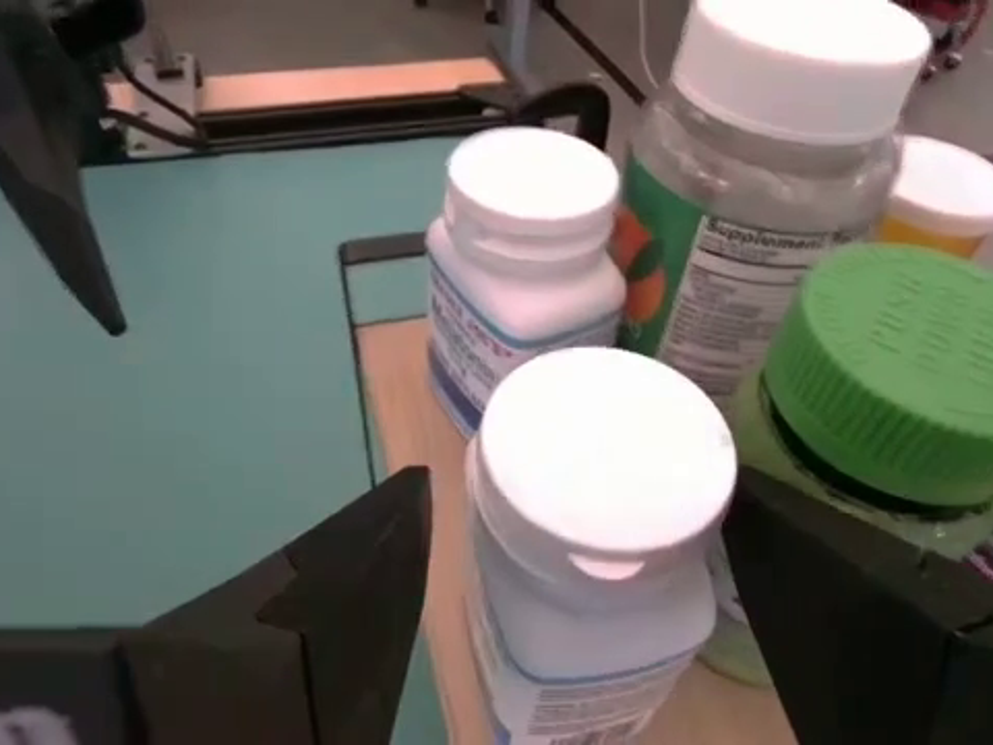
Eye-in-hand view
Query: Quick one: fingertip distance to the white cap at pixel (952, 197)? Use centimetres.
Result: 15.8 cm
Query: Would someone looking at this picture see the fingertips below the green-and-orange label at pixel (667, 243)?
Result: yes
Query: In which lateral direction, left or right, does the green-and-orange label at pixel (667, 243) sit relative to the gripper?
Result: right
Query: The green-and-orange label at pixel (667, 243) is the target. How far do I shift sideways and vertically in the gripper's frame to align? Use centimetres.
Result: 2.6 cm right, then 3.0 cm up
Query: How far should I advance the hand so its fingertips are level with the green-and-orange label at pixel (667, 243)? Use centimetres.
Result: 6.3 cm
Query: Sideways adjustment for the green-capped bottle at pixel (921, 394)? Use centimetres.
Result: 4.8 cm right
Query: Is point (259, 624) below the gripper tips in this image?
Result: yes
